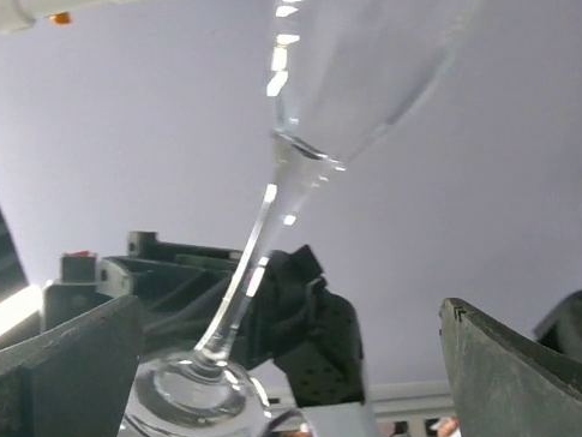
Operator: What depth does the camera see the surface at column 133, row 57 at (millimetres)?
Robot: 683 mm
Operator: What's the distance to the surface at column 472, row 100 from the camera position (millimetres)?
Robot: 639 mm
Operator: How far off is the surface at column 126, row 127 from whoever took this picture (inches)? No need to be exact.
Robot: 29 in
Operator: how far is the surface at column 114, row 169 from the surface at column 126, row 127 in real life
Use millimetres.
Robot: 67 mm
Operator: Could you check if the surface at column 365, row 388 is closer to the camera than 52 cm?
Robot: yes
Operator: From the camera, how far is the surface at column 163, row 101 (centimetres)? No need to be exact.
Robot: 70 cm
